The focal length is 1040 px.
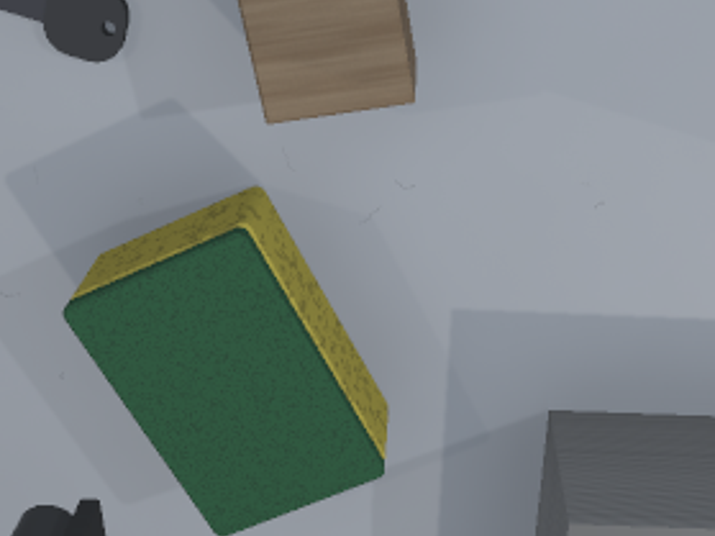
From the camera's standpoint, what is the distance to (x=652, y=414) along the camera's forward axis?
34.0 centimetres

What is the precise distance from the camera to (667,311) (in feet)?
1.058

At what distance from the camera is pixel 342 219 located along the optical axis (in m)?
0.315

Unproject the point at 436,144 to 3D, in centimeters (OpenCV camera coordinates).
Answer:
(2.3, -3.6, 30.3)

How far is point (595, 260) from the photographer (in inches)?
12.45

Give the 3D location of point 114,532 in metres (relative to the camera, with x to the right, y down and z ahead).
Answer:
(-0.084, 0.091, 0.375)

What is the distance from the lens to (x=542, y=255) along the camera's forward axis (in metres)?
0.316

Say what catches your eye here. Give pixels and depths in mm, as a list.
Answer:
- key (57, 11): 288 mm
- cube (326, 26): 251 mm
- sponge (234, 362): 298 mm

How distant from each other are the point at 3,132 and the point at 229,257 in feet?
0.268

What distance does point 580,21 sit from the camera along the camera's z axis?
0.929 feet

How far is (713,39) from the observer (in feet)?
0.928

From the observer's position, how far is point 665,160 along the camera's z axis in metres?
0.300
